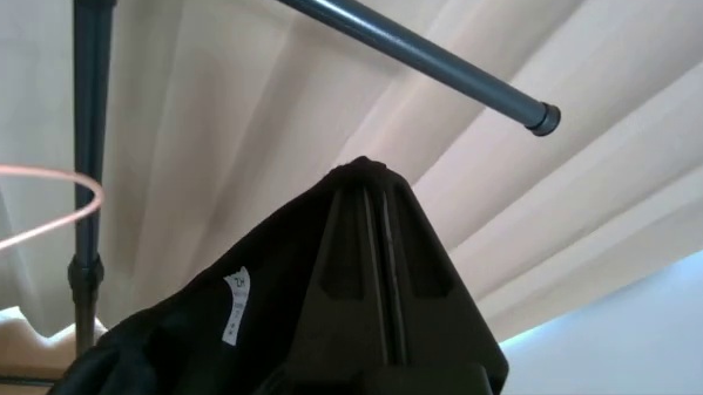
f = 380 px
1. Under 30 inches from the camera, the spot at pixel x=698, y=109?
yes
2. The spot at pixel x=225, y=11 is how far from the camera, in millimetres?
Looking through the camera, the spot at pixel x=225, y=11 is about 377 millimetres away.
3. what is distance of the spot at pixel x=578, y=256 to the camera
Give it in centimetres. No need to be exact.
The spot at pixel x=578, y=256 has a depth from the camera of 79 centimetres.
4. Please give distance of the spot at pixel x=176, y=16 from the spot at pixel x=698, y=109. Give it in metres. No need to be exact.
The spot at pixel x=176, y=16 and the spot at pixel x=698, y=109 are 0.65 metres apart.
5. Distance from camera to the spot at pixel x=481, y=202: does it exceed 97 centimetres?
no
